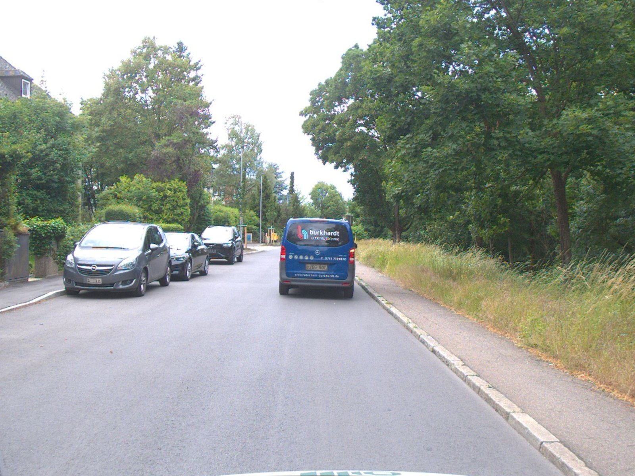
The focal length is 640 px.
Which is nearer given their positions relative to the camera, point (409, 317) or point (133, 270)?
point (409, 317)

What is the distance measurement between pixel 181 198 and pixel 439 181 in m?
28.6

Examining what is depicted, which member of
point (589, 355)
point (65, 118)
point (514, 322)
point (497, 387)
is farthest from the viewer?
point (65, 118)

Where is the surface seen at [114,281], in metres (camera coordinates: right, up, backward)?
(-4.35, -0.88, -13.77)

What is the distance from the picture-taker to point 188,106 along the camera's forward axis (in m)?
45.4

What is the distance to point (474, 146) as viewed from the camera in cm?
1485

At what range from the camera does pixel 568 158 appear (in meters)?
15.4

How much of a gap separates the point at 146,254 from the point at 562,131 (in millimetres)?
9897

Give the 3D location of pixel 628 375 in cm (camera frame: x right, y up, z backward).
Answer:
(309, -130, -637)

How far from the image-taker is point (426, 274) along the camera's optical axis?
18445 millimetres

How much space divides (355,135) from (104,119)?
19.1m

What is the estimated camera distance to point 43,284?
15369 mm

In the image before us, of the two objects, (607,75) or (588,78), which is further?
(588,78)

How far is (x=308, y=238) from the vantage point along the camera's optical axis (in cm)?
1484

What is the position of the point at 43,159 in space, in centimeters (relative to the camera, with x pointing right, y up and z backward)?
(-1016, 277, -2379)

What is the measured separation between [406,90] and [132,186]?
30.4 meters

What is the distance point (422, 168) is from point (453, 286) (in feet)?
9.11

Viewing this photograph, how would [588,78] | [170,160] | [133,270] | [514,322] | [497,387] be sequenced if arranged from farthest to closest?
[170,160], [588,78], [133,270], [514,322], [497,387]

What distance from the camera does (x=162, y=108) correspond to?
48839 mm

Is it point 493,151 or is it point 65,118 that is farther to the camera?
point 65,118

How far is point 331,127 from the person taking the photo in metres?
55.9

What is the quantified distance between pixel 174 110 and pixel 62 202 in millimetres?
21242

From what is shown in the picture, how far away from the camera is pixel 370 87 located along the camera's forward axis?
54.3 feet
